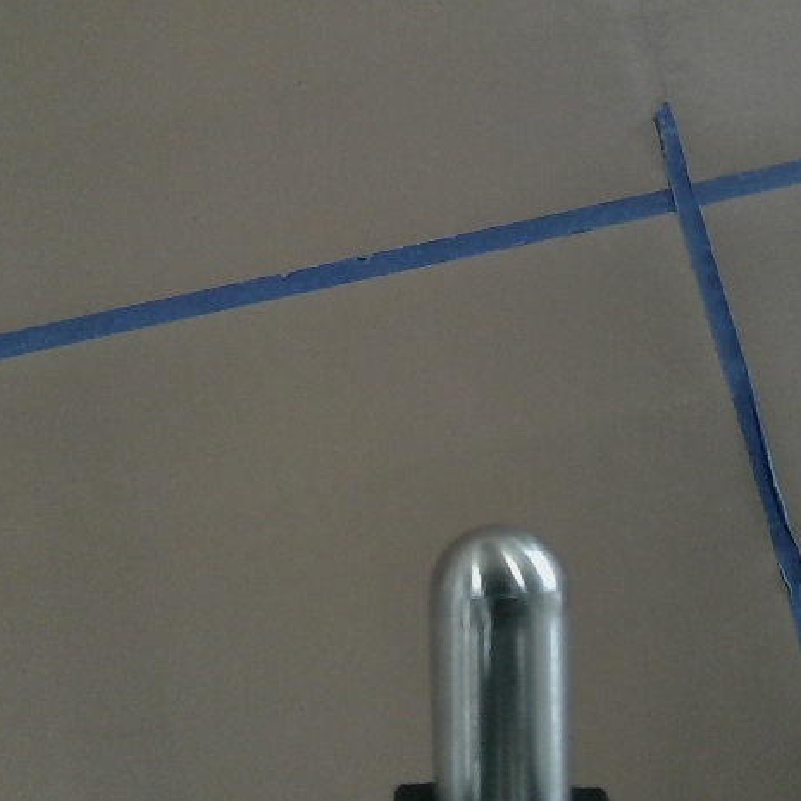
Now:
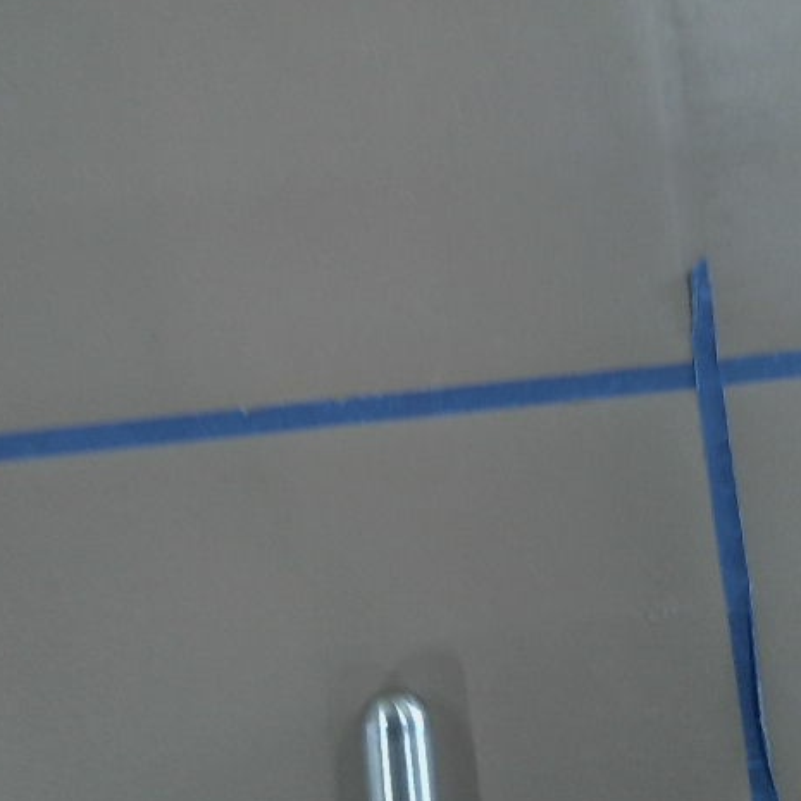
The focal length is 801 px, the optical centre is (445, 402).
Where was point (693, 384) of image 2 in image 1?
[673, 207]
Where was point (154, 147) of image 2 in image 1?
[178, 60]
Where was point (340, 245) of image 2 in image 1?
[350, 124]
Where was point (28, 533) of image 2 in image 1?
[106, 400]
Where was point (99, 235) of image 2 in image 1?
[138, 139]
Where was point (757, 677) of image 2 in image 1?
[765, 449]
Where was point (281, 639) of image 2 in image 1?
[343, 466]
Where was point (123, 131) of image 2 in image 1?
[149, 50]
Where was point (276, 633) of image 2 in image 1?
[337, 461]
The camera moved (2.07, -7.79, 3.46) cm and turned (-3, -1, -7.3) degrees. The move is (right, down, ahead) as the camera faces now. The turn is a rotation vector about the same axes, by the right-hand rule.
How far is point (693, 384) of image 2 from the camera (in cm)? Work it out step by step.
Same point in image 1: (673, 207)
Lens distortion: small
Corrected for the turn = (673, 207) rotated by (3, 1, 7.3) degrees = (717, 193)
Disparity in y = 193 - 384 = -191 px
Pixels from centre = 193 - 402 = -209 px
Depth = (focal length * move down - pixels from centre * move ahead) / disparity = (801 * (-7.79) - (-209) * 3.46) / (-191) = (-6239.79 - (-723.14)) / (-191) = -5516.65 / (-191) = 28.9 cm
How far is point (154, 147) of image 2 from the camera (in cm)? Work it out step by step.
Same point in image 1: (178, 60)
Lens distortion: small
Corrected for the turn = (178, 60) rotated by (3, 1, 7.3) degrees = (236, -20)
Disparity in y = -20 - 147 = -167 px
Pixels from centre = -20 - 402 = -422 px
Depth = (focal length * move down - pixels from centre * move ahead) / disparity = (801 * (-7.79) - (-422) * 3.46) / (-167) = (-6239.79 - (-1460.12)) / (-167) = -4779.67 / (-167) = 28.6 cm
